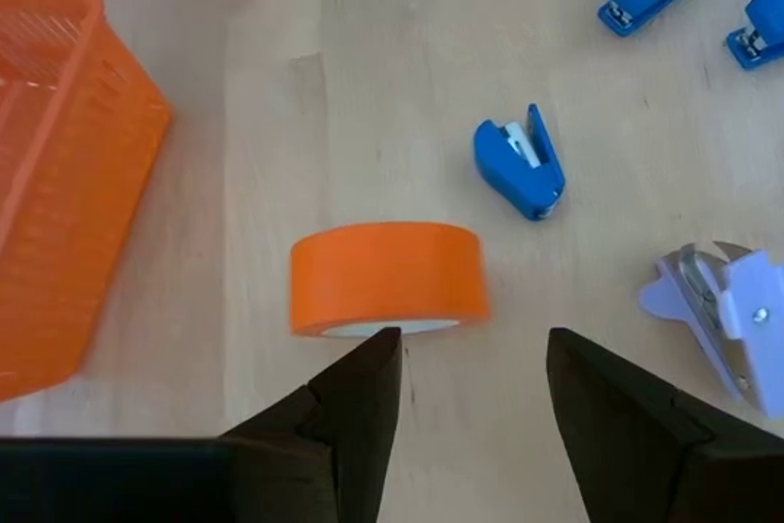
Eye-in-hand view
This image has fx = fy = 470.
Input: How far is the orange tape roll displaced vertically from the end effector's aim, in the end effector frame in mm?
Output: up by 12
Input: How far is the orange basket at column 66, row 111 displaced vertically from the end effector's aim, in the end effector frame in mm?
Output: up by 51
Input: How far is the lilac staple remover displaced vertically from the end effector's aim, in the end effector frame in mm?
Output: up by 5
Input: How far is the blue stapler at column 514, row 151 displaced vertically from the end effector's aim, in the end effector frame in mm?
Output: up by 37
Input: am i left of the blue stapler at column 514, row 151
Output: yes
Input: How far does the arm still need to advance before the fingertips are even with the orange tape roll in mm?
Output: 17
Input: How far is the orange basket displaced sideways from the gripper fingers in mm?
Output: left by 130
